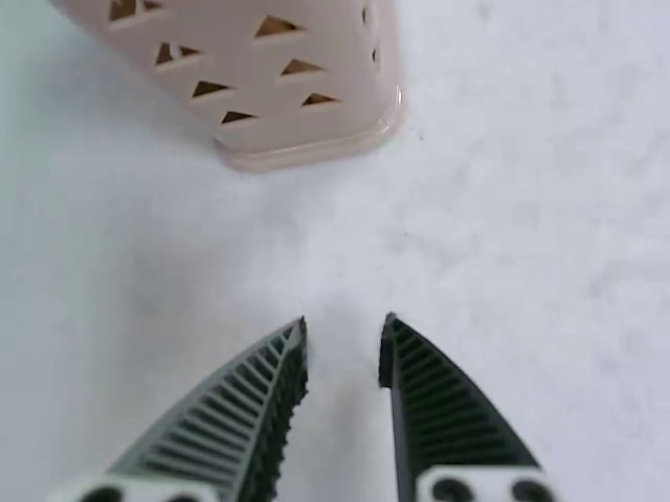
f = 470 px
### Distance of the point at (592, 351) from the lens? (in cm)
13 cm

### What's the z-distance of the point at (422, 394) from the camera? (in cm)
10 cm

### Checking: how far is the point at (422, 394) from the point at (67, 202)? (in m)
0.18 m

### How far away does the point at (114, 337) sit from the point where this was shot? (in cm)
18 cm

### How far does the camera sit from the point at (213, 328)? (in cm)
17 cm

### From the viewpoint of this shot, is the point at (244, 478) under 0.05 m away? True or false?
false

